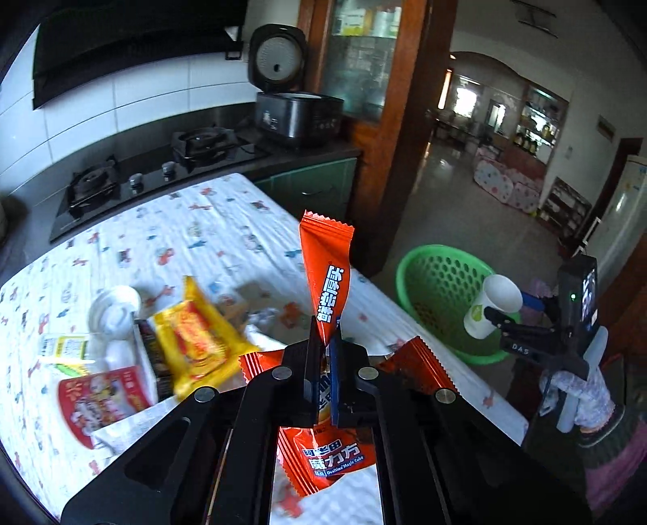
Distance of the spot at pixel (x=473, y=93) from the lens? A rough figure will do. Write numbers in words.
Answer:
Three hundred thirty-nine centimetres
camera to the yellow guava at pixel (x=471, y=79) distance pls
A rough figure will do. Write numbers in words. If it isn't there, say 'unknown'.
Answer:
unknown
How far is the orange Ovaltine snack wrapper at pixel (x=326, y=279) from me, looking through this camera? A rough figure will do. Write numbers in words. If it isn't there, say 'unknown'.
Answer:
Eleven centimetres
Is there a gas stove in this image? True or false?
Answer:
True
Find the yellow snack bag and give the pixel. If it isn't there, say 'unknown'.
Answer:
(x=198, y=339)
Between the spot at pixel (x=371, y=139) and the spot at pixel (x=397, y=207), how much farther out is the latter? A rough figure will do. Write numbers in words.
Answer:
Twenty-six centimetres
